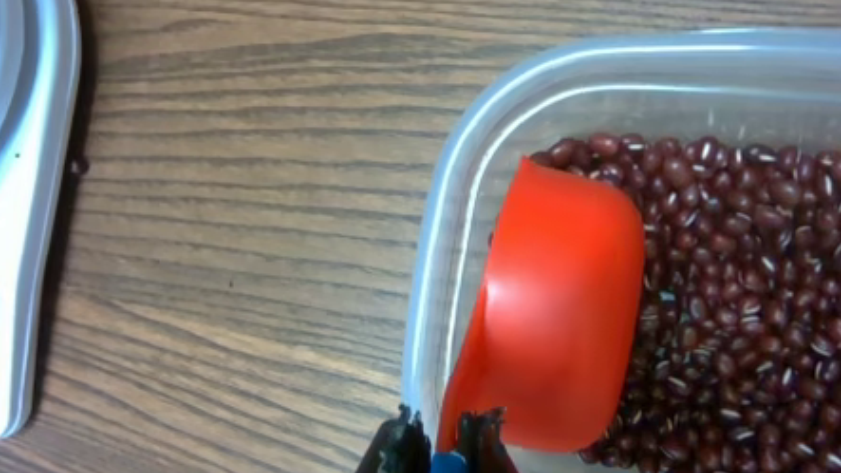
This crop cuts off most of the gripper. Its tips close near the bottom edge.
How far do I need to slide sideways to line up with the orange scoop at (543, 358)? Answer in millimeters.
right by 16 mm
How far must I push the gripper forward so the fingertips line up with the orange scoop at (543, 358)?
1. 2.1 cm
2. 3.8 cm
1. 2.1 cm
